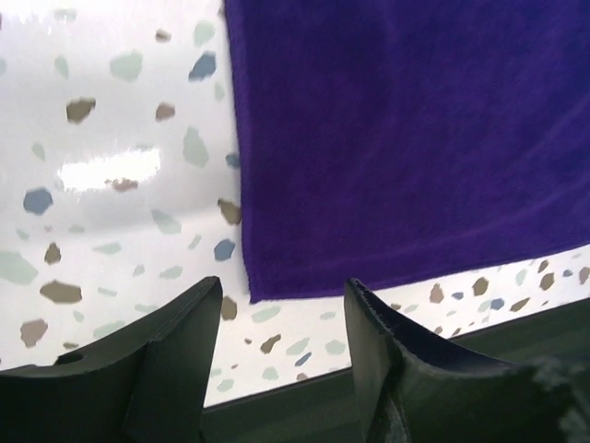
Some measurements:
how far is the hand from the purple towel at 415,133 at the finger tips
A rough figure will do.
The gap from the gripper tips to the purple towel at 415,133 is around 129 mm.
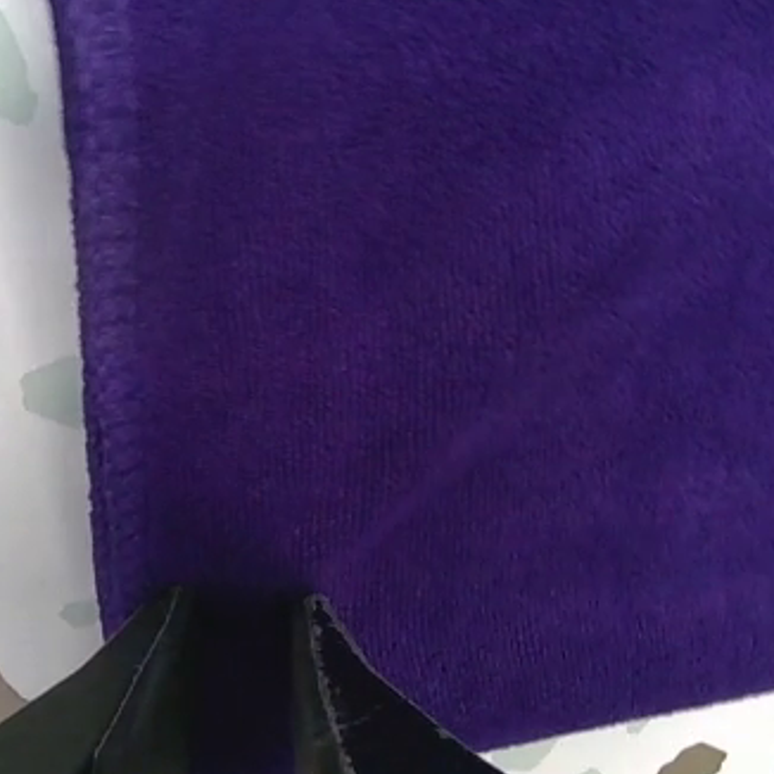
how far is the hand from the purple towel at 556,236 at the finger tips
A rough figure will do.
The gap from the gripper tips to the purple towel at 556,236 is around 77 mm.
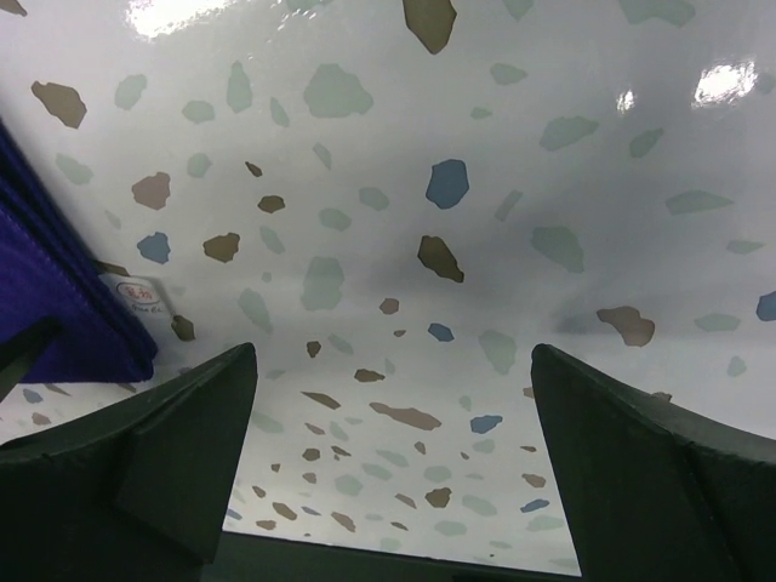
how far is the hand from the purple towel at 50,278 at the finger tips
A rough figure will do.
The gap from the gripper tips to the purple towel at 50,278 is around 151 mm.
